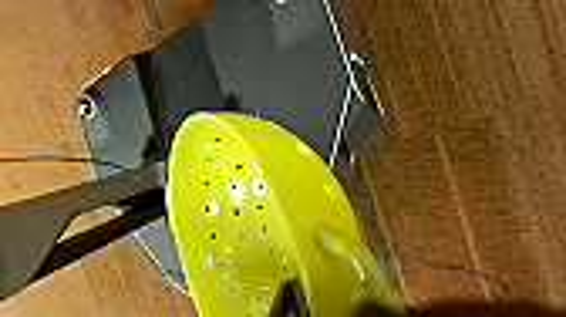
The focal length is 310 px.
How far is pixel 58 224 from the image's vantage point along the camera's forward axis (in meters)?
0.289

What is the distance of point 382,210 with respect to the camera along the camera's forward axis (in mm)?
770

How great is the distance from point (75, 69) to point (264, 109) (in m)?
0.962

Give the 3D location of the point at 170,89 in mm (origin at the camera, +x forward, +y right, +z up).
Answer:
(660, -243, 151)

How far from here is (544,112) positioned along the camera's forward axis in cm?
60.9

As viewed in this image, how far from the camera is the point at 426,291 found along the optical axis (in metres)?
0.770

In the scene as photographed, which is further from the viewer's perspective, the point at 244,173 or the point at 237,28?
the point at 237,28

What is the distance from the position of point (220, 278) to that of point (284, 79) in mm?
375

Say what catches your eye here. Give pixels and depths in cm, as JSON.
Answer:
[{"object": "yellow strainer", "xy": [247, 224], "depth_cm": 20.0}]

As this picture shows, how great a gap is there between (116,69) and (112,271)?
37.22 inches

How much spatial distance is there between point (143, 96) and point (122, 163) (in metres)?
0.163

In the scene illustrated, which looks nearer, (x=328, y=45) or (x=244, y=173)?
(x=244, y=173)

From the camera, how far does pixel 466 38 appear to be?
633 millimetres

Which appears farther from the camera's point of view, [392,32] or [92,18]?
[92,18]

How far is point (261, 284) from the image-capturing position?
0.630 ft

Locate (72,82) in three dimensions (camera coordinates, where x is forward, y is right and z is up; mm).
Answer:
(1133, -783, 285)

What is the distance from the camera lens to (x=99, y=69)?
106.6 centimetres

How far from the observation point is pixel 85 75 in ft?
3.599
